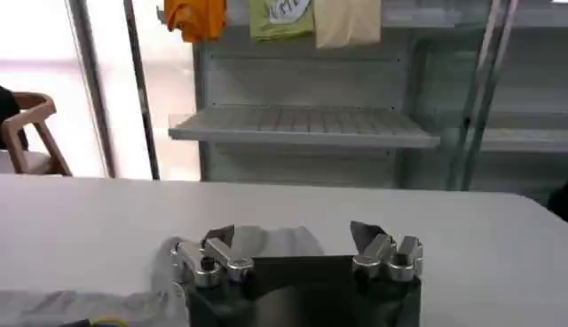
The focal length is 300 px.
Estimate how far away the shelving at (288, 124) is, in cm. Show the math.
Physical size ≈ 85.7 cm
Endpoints: (185, 121), (423, 129)
Size in the image = √((423 - 185)² + (129 - 121)²) = 238 px
Distance = focal length · physical size / size in the image = 300 · 85.7 / 238 = 108.0 cm
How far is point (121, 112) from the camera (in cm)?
164.1
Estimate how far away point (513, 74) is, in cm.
118.8
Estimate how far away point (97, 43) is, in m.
1.524
